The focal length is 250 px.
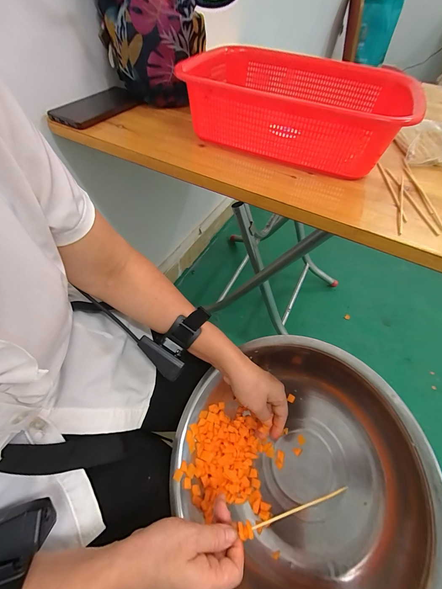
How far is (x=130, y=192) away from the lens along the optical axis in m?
0.925

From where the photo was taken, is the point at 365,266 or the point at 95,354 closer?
the point at 95,354

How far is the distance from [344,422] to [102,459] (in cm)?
30.9

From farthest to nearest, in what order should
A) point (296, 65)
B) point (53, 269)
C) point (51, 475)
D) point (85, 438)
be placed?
1. point (296, 65)
2. point (85, 438)
3. point (51, 475)
4. point (53, 269)

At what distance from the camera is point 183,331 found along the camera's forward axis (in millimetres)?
319

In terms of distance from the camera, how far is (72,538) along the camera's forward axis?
0.865ft

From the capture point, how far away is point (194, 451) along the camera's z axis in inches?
13.96

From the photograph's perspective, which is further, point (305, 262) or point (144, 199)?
point (305, 262)

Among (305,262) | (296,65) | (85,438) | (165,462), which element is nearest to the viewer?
(85,438)

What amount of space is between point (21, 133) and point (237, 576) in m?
0.404

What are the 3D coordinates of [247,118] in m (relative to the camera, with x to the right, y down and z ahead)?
(0.036, -0.239, 0.332)

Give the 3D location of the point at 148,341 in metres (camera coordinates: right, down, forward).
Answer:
(-0.097, 0.063, 0.335)

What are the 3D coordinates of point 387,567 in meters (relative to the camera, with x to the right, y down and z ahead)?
(0.158, 0.259, 0.235)

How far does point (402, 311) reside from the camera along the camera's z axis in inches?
42.11

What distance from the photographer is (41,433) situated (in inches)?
9.92

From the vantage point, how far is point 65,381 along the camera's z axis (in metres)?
0.276

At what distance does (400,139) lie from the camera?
417 mm

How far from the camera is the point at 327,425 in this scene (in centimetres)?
34.9

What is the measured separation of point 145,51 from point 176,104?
90mm

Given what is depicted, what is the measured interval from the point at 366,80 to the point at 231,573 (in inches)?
26.55

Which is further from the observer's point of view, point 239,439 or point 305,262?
point 305,262

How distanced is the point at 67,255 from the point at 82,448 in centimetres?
21.4

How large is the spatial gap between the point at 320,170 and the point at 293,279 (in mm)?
851
